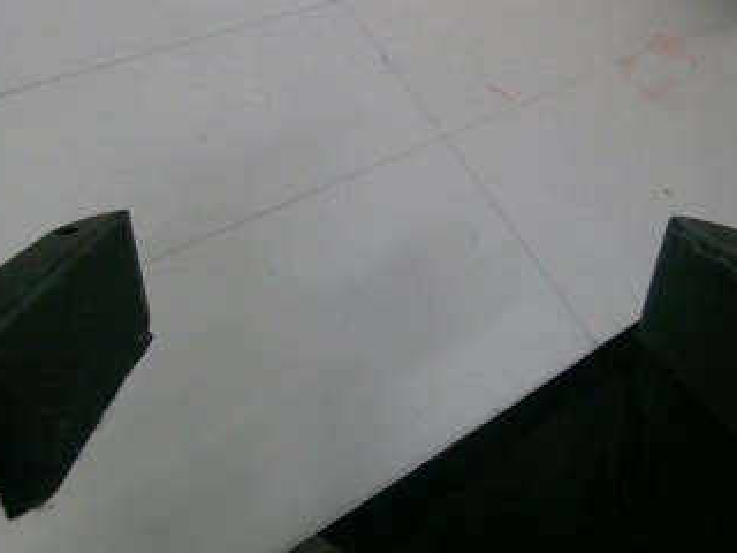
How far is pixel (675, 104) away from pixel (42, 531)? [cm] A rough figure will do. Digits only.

32

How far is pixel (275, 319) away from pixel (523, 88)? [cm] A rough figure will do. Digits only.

16

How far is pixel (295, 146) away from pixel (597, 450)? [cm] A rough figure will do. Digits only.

16

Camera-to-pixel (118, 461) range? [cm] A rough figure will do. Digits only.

15

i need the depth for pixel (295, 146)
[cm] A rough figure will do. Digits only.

21

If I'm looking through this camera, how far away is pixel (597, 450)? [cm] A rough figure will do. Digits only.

18

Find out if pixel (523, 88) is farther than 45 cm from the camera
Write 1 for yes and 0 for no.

0

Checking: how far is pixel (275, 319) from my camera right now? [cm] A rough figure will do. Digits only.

17

